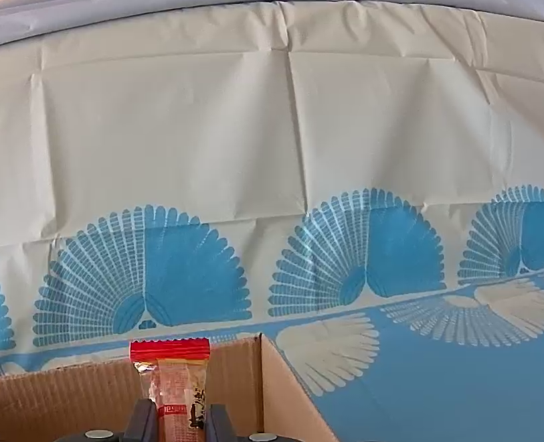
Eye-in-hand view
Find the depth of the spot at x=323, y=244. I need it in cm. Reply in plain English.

Maybe 67.5 centimeters.

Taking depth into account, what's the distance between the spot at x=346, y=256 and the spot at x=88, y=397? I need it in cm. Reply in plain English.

Roughly 42.5 centimeters in a straight line.

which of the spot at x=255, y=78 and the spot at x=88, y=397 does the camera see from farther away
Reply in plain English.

I'd go with the spot at x=255, y=78.

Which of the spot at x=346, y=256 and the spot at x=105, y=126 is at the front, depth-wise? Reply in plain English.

Looks like the spot at x=105, y=126.

